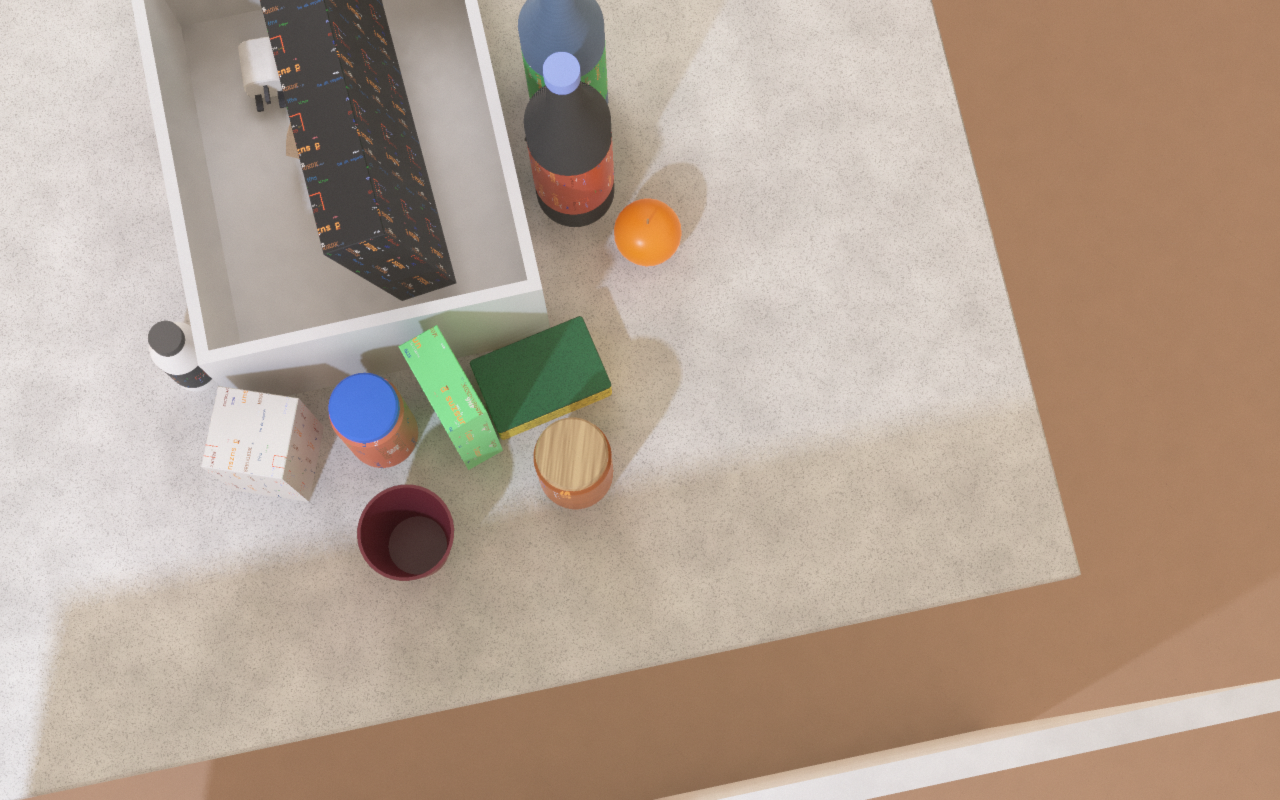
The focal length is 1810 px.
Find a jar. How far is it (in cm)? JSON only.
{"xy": [373, 420], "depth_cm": 157.5}
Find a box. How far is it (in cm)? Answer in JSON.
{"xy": [452, 396], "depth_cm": 152.5}
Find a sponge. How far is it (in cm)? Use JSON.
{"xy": [541, 377], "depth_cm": 167.4}
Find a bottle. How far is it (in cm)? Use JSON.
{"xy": [177, 355], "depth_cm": 161.6}
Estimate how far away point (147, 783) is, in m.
2.312
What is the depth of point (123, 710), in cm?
165.2
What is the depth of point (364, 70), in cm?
156.3
